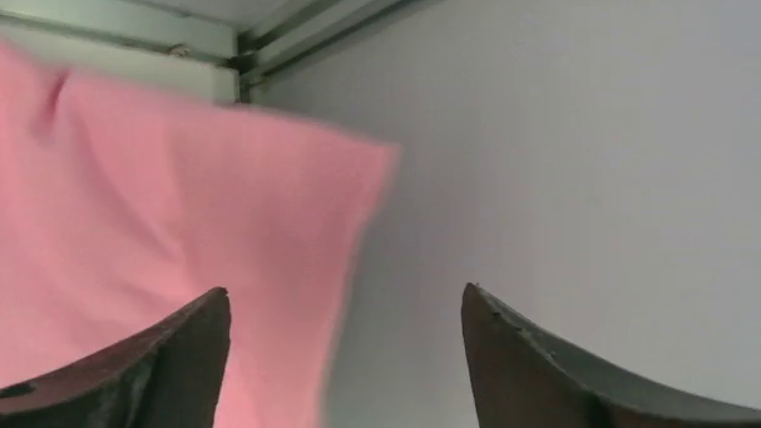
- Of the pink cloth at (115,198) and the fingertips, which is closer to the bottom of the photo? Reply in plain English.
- The fingertips are nearer the bottom of the photo than the pink cloth at (115,198).
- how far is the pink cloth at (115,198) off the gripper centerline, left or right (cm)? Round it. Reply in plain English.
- Estimate: 11 cm to the left.
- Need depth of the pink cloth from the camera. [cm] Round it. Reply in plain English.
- About 23 cm.
